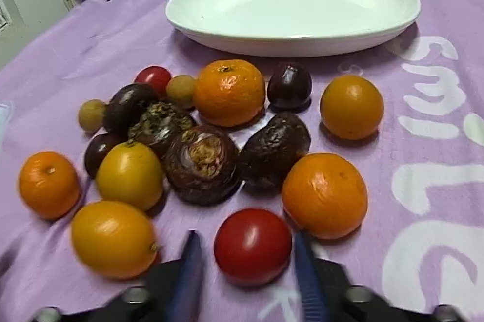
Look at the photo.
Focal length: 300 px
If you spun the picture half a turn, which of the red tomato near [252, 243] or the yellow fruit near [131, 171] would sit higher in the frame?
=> the red tomato
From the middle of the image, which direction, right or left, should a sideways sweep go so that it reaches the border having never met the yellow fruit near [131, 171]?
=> right
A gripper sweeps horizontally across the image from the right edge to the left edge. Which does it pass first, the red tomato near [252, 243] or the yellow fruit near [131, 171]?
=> the red tomato
